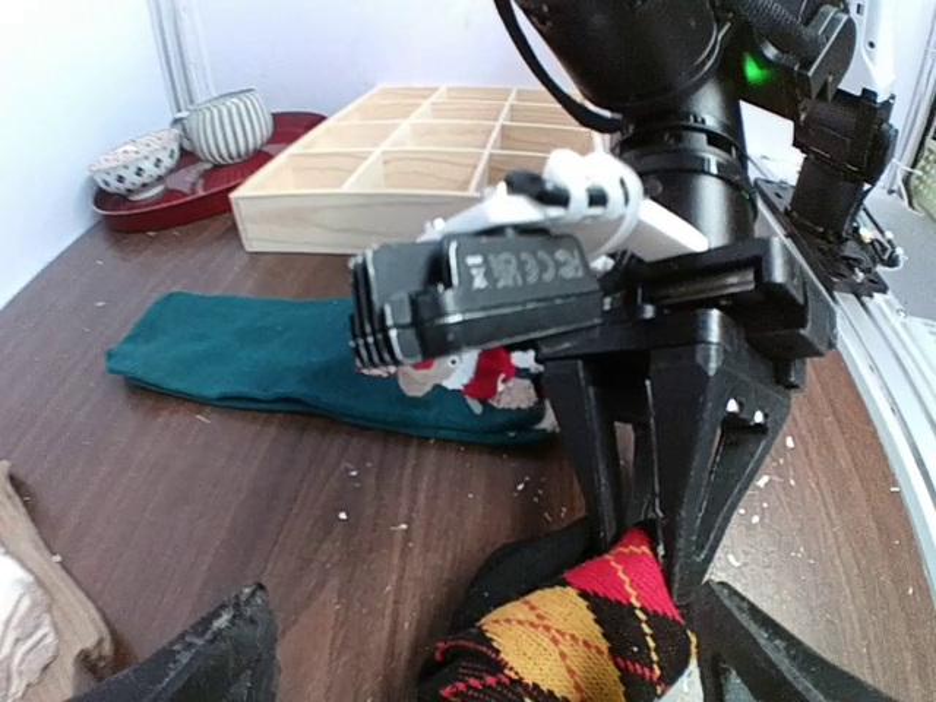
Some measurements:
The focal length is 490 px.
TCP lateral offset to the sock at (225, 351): 15 centimeters to the left
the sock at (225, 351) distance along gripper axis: 17 centimeters
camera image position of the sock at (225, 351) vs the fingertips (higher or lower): higher
